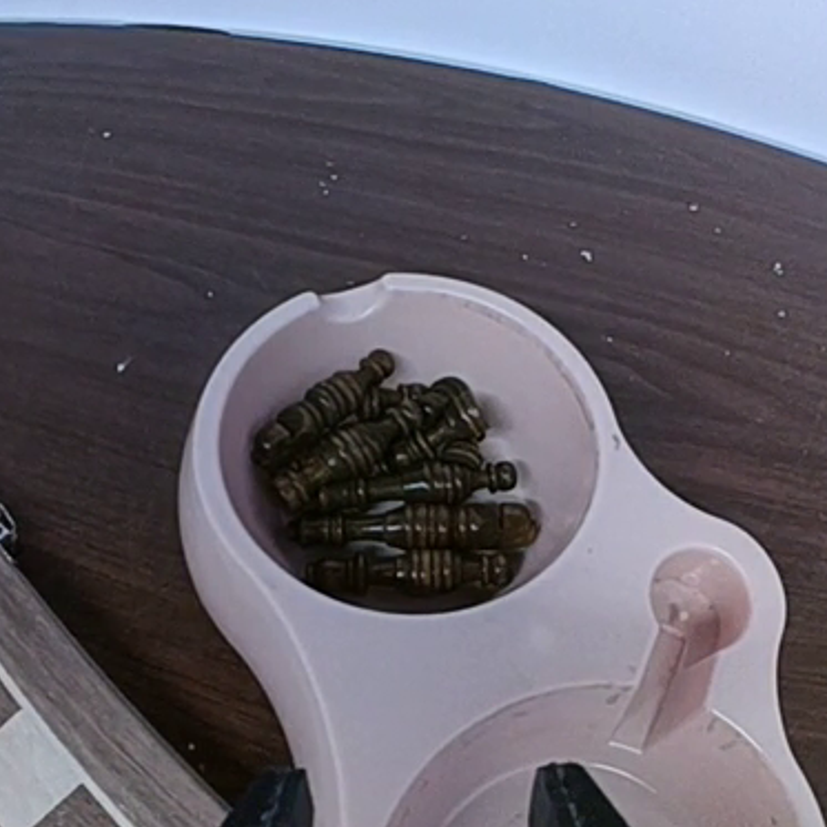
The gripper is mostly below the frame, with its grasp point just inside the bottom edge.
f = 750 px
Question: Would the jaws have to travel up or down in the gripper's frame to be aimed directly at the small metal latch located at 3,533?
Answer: down

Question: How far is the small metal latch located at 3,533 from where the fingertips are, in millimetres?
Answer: 210 mm

